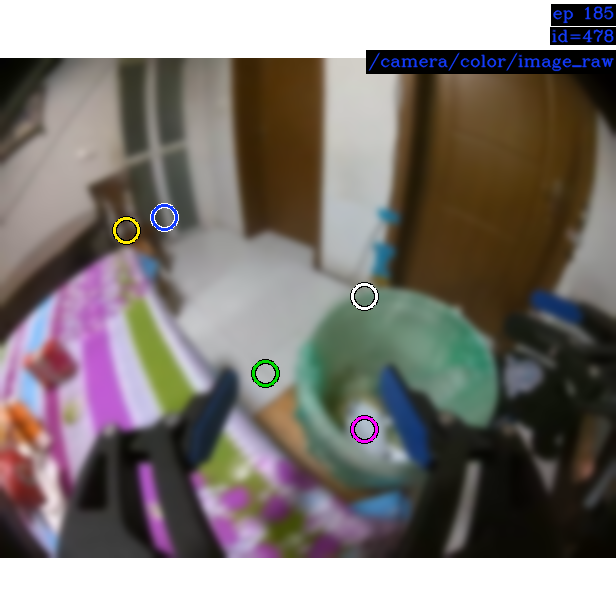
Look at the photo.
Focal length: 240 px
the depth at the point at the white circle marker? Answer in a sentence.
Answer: The camera is separated from the point at the white circle marker by 312 millimetres.
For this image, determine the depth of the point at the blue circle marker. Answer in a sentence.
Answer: The point at the blue circle marker sits 1885 millimetres from the camera.
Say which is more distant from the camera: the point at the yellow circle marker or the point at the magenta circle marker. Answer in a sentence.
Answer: Of the point at the yellow circle marker and the point at the magenta circle marker, the one with the larger depth is the point at the yellow circle marker.
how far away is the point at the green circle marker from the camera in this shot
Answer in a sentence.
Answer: In camera coordinates, the point at the green circle marker has a depth of 1060 millimetres.
